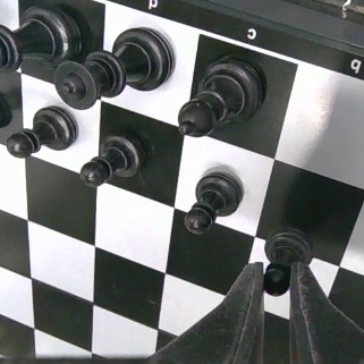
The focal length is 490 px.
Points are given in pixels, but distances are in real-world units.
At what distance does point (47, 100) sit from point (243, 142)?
74mm

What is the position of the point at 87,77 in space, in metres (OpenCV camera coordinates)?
(-0.022, -0.026, 0.130)

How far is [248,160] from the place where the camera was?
16.1 cm

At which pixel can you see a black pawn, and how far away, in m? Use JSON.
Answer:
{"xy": [287, 247], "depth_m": 0.160}

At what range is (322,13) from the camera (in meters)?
0.13

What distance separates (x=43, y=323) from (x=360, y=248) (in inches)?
6.33

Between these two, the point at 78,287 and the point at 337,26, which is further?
the point at 78,287

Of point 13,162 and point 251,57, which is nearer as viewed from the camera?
point 251,57

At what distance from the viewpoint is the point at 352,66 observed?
0.13 metres

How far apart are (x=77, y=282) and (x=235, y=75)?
125 mm

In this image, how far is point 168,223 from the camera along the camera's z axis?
0.615 ft

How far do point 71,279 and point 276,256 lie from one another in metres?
0.10

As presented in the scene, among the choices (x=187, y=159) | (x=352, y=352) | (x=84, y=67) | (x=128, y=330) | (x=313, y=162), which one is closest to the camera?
(x=352, y=352)

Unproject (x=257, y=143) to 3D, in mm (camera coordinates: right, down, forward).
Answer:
(25, -12, 157)

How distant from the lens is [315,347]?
0.08 m

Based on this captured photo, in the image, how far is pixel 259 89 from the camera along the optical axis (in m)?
0.15

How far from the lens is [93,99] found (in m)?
0.13

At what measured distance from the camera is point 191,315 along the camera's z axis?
0.20 m
